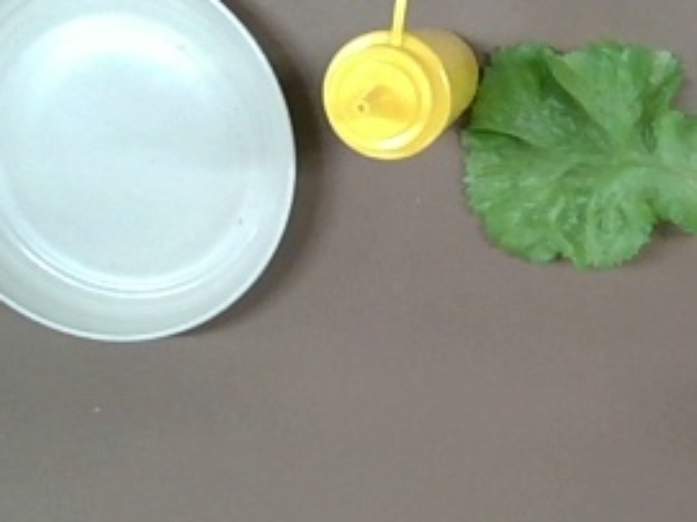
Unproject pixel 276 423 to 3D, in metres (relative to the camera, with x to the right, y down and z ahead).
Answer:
(-0.038, 0.090, 0.569)

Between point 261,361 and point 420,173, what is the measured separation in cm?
13.8

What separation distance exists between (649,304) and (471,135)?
0.420 feet

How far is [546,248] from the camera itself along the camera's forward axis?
50.3cm

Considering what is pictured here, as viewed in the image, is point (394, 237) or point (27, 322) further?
point (27, 322)

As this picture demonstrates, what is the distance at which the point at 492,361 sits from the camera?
0.531 meters

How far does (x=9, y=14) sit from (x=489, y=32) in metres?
0.241

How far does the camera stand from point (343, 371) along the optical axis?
552 mm

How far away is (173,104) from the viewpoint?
20.94 inches

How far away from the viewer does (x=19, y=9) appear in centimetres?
53.1

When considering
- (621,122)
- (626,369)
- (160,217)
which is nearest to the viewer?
(621,122)

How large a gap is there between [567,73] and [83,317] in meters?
0.284

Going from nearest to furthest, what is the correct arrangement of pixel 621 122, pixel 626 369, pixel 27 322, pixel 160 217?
pixel 621 122
pixel 626 369
pixel 160 217
pixel 27 322

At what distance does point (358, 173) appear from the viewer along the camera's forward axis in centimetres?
52.4

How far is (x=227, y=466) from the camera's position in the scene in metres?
0.582

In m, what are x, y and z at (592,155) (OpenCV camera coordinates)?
(0.121, -0.053, 0.483)

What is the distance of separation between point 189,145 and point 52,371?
6.19 inches

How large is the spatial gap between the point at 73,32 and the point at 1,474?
26.0 centimetres

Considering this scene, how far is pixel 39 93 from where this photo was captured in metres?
0.547

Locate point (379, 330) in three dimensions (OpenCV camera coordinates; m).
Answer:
(0.018, 0.037, 0.542)

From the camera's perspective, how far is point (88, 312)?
55.9cm

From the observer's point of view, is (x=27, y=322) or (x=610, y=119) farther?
(x=27, y=322)
